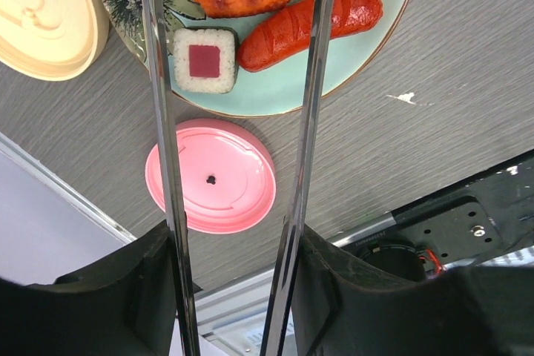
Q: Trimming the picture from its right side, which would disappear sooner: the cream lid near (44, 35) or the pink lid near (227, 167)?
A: the pink lid
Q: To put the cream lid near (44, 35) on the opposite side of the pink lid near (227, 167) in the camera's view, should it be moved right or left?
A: right
